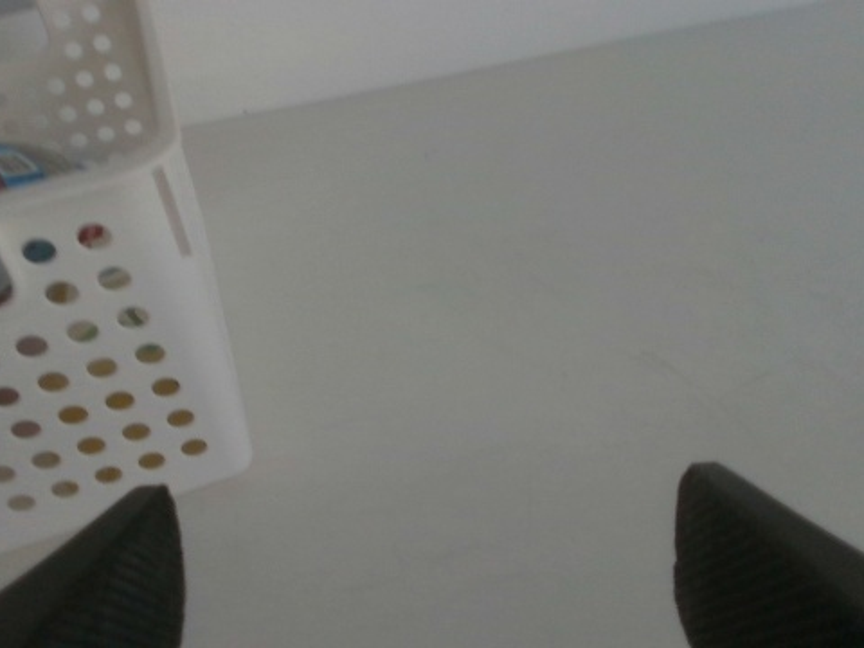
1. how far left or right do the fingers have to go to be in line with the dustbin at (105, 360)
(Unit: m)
Around 0.098 m left.
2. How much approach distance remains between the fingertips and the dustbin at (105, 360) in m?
Roughly 0.132 m ahead of the tips.
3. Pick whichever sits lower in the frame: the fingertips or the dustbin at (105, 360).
The fingertips are lower in the frame.
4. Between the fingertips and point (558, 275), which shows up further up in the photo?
Point (558, 275) is further up in the photo.
